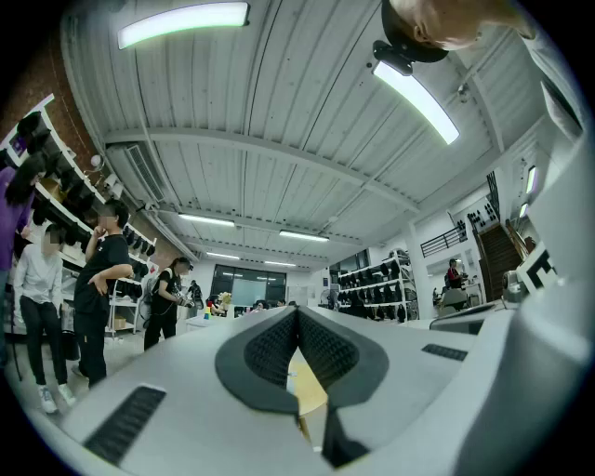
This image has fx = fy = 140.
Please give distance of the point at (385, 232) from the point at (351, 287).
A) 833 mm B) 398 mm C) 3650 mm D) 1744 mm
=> D
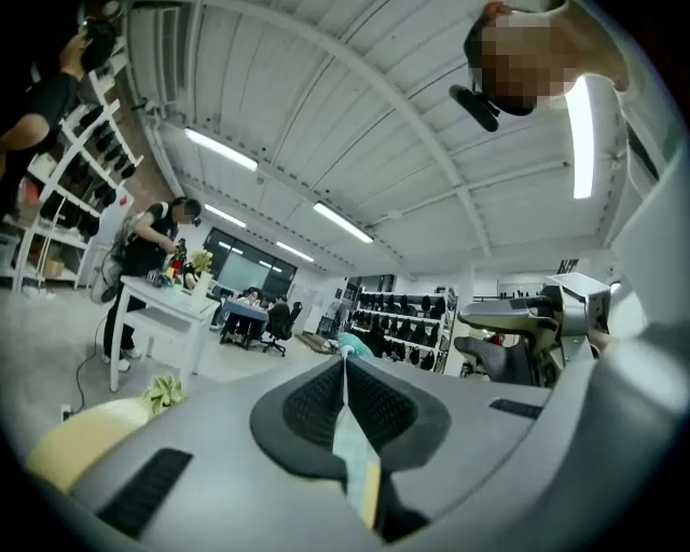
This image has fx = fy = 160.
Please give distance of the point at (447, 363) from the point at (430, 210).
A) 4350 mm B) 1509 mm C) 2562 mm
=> C
